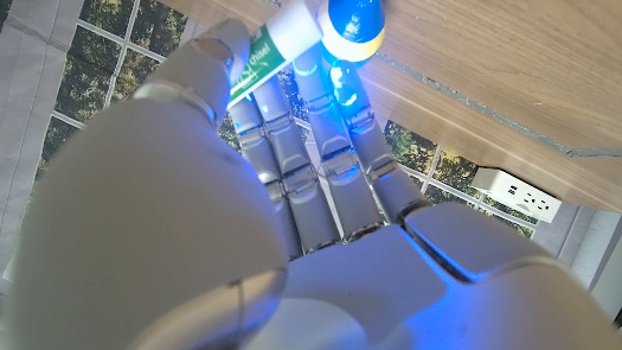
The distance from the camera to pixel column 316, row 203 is 13 cm.
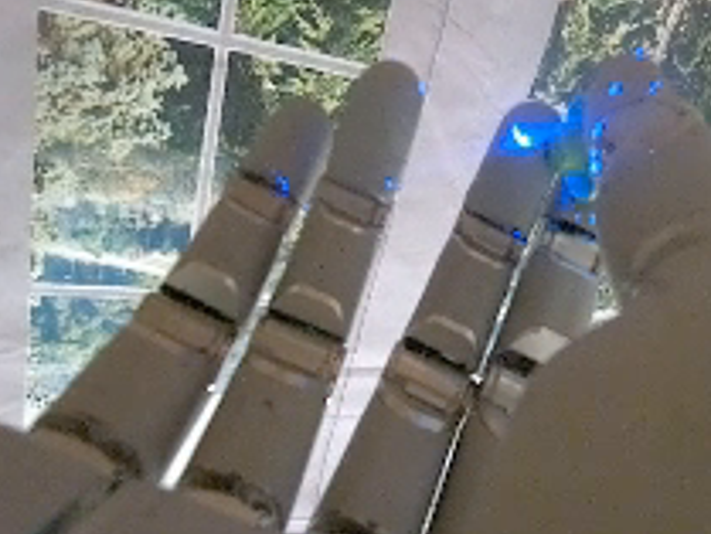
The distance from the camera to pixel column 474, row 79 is 64 cm.
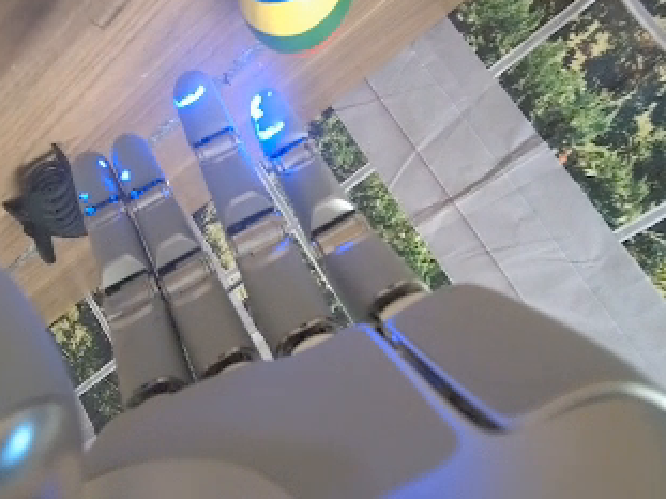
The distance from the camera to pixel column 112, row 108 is 27 cm.
